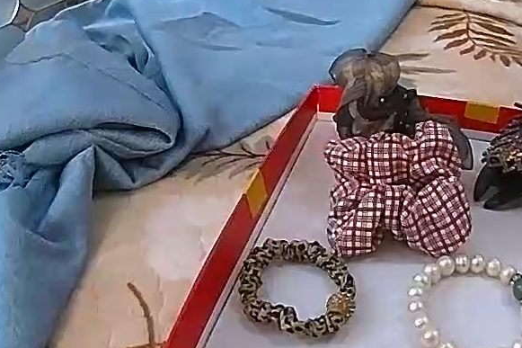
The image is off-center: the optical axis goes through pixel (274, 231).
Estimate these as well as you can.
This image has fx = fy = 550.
### What are the coordinates, in m, of the pink checked scrunchie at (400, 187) in a camera-centered frame with axes x right, y down, z forward?
(0.065, -0.023, 0.279)

